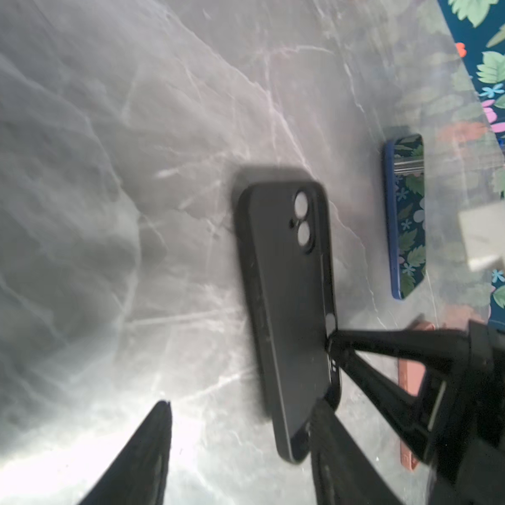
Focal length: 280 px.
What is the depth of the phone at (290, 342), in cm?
15.7
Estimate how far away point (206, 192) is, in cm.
14.2
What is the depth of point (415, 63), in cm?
29.4
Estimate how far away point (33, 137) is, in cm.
9.7
